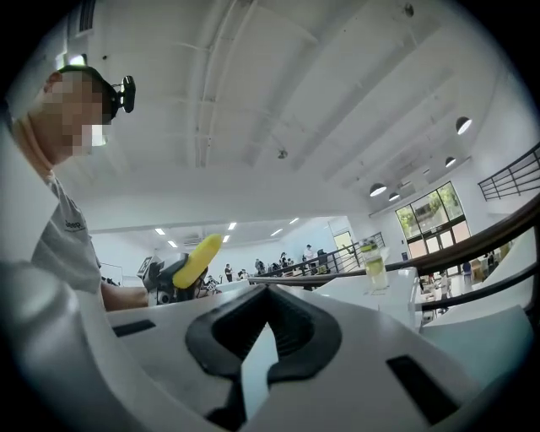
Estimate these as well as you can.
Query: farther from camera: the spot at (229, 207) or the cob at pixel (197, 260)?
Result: spot at (229, 207)
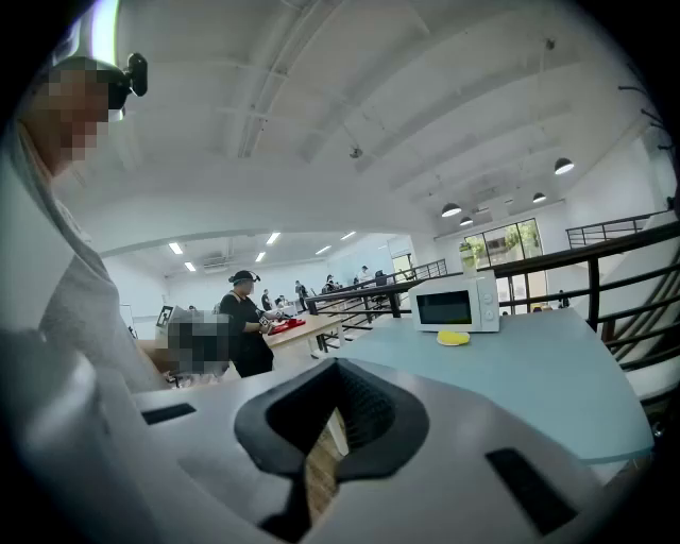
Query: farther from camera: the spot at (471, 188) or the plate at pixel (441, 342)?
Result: spot at (471, 188)
